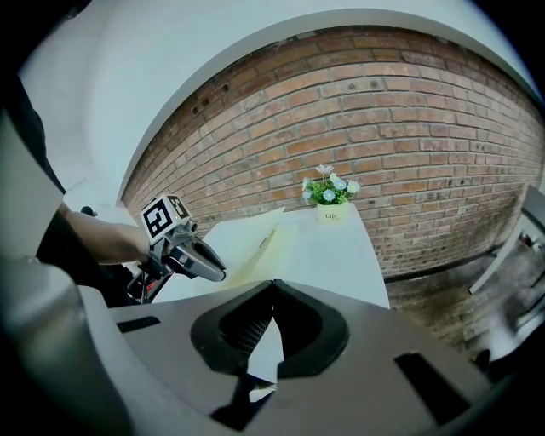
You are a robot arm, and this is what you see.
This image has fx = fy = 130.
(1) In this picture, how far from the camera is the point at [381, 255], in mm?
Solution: 639 millimeters
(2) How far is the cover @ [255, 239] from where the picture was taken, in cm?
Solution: 54.2 centimeters
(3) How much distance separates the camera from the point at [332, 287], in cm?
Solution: 27.3 centimeters
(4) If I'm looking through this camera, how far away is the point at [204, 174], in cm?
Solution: 66.2 centimeters
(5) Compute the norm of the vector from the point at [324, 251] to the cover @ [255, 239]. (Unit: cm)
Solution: 28.7 centimeters
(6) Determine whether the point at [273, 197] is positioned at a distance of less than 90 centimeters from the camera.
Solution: yes
